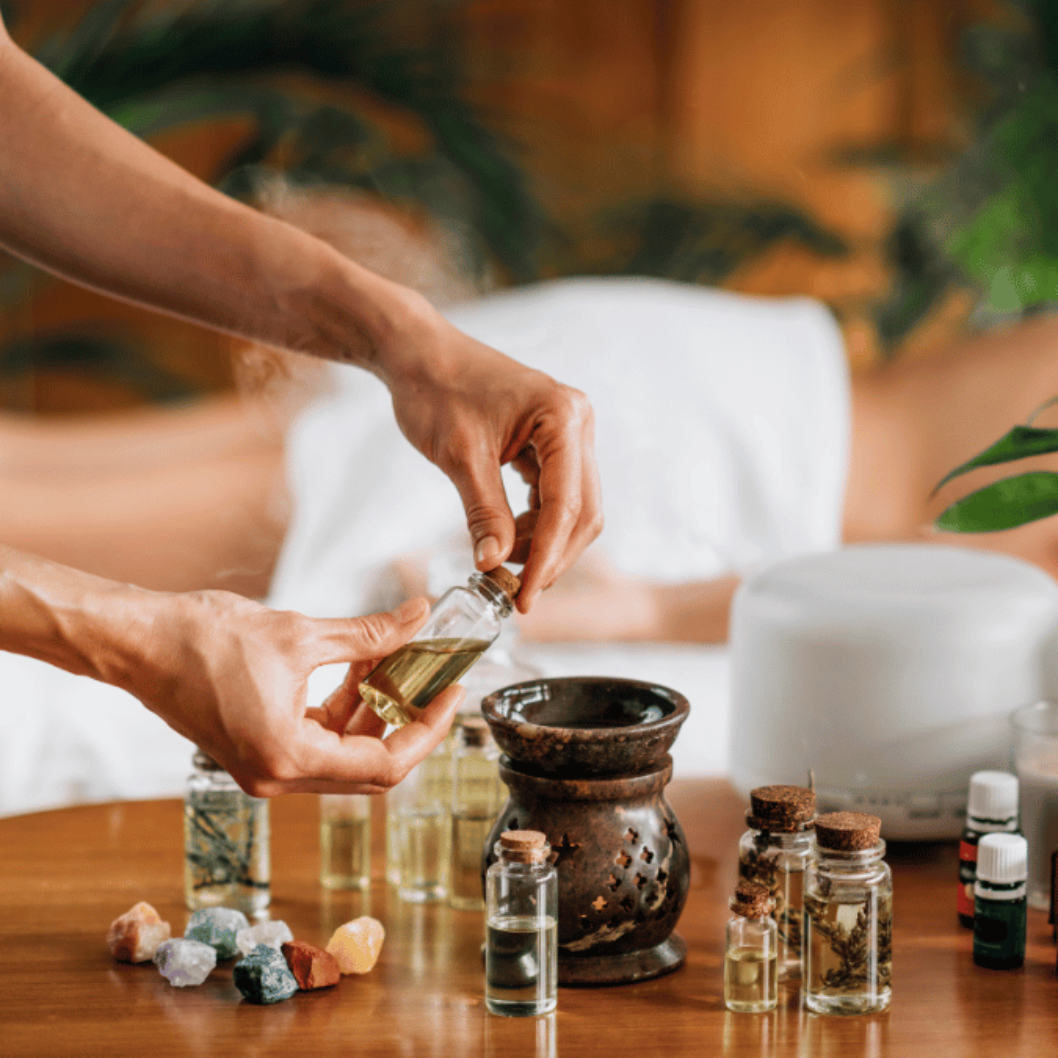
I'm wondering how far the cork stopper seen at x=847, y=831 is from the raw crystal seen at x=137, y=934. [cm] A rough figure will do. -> Close to 31 cm.
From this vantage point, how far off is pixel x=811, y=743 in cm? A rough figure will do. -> It's 105 cm away.
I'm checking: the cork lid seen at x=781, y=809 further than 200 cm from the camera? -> No.
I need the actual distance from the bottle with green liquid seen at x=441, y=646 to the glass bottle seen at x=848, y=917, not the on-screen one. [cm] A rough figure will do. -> Estimated: 20 cm.
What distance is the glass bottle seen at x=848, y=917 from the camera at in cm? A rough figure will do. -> It's 84 cm away.
